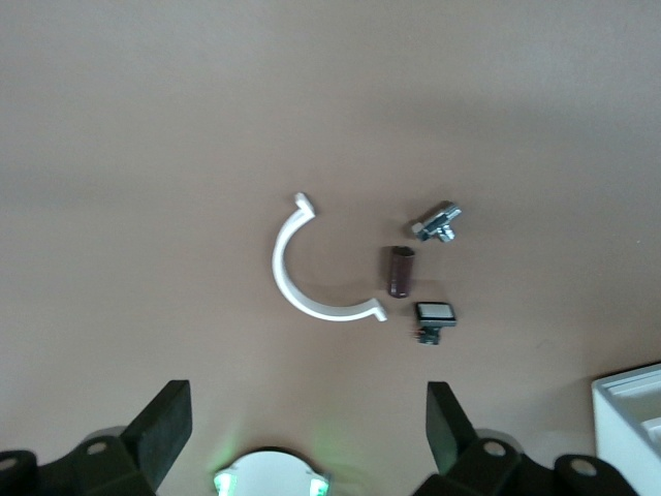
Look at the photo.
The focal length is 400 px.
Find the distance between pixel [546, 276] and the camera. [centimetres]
53.2
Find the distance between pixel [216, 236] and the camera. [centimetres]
49.8
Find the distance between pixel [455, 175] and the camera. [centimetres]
47.0
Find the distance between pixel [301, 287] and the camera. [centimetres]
53.2
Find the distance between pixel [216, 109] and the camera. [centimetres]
43.4
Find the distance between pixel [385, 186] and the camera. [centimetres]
47.5
